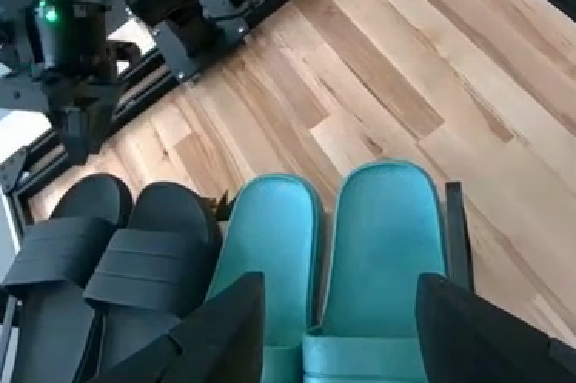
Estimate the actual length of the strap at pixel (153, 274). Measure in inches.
Looks like 3.7 inches.
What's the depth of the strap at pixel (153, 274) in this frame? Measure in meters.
0.408 meters from the camera.
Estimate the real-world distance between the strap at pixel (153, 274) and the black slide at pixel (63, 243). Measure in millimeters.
The distance is about 95 millimeters.
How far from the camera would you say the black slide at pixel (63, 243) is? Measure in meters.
Approximately 0.436 meters.
